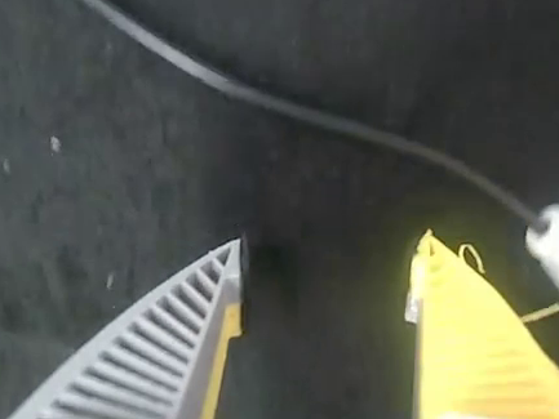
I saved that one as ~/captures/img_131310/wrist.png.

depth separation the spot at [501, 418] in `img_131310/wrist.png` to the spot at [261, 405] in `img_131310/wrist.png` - 5 centimeters.
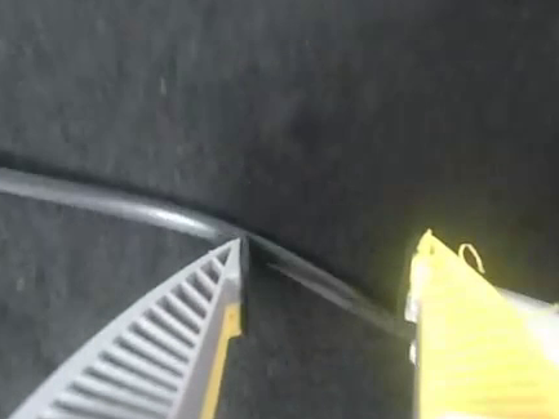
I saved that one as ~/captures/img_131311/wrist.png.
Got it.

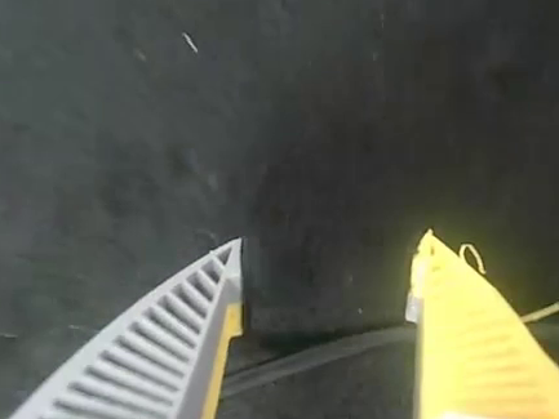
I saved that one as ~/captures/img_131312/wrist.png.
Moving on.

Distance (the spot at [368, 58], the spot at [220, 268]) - 6 centimeters.
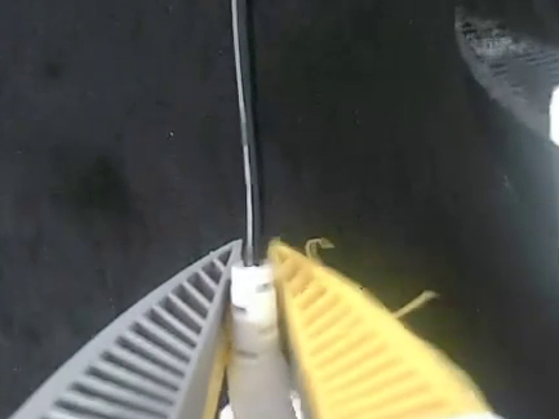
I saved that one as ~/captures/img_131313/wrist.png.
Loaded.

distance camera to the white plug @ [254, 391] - 12 centimeters.
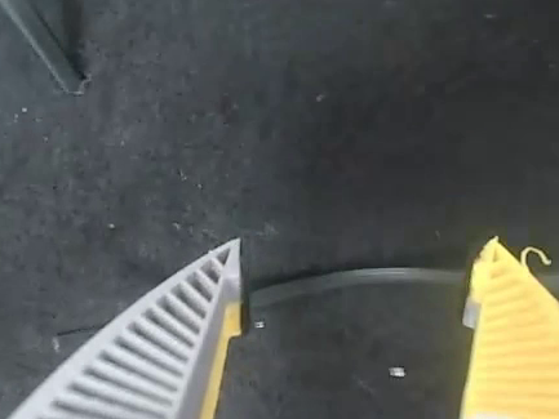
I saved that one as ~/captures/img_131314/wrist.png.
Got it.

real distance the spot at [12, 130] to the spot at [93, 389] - 7 centimeters.
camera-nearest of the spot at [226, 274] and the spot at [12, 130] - The spot at [226, 274].
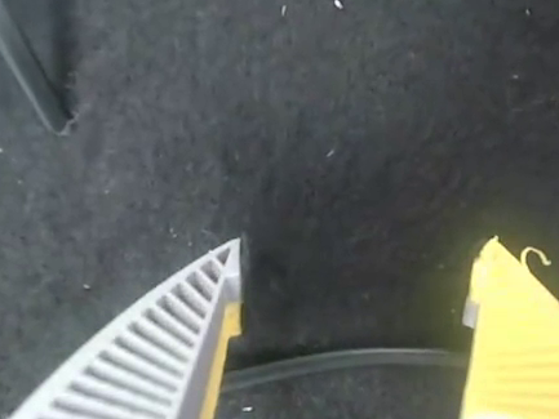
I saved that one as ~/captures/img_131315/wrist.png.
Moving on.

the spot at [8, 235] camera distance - 13 centimeters.
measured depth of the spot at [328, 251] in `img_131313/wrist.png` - 19 centimeters.
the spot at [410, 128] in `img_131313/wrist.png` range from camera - 19 centimeters.
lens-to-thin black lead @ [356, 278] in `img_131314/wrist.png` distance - 15 centimeters.
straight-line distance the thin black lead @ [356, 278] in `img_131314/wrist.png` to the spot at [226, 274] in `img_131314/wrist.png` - 5 centimeters.
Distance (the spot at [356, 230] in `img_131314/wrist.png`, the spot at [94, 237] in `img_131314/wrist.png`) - 6 centimeters.
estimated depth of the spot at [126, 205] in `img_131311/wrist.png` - 12 centimeters.
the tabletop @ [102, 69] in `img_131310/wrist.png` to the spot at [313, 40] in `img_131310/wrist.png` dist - 4 centimeters.
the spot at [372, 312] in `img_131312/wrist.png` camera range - 14 centimeters.
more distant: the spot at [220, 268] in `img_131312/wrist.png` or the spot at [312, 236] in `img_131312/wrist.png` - The spot at [312, 236] in `img_131312/wrist.png`.
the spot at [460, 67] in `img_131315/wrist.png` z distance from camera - 12 centimeters.
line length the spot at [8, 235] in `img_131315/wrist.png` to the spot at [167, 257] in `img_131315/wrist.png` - 3 centimeters.
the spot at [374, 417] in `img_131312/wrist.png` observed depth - 15 centimeters.
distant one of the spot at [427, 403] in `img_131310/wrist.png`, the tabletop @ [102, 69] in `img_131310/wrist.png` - The tabletop @ [102, 69] in `img_131310/wrist.png`.
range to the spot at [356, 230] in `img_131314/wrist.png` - 15 centimeters.
